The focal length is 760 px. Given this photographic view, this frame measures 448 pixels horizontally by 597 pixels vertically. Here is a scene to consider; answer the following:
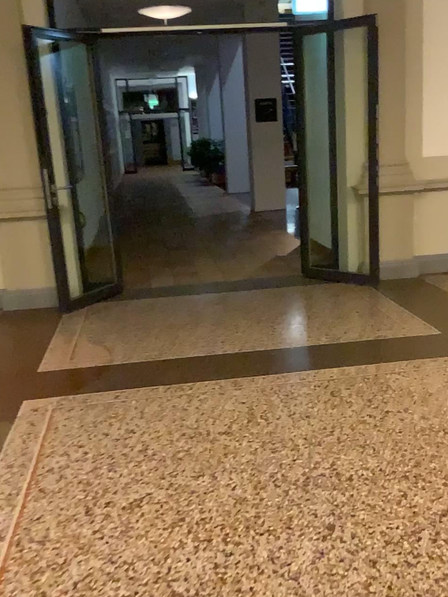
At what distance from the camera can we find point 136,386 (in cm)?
442

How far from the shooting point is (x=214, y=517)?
2.87 metres

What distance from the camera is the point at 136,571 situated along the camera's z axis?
2550 mm

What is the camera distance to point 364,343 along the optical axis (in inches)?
192

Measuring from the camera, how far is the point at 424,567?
243 cm

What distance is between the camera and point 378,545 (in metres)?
2.58

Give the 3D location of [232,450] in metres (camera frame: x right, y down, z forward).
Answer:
(0.04, 0.70, 3.48)

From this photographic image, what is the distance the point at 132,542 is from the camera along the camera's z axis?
8.96 feet

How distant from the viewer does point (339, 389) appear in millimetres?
4145

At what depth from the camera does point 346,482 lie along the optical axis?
3071 millimetres

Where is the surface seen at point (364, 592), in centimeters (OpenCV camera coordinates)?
(44, 92, 233)
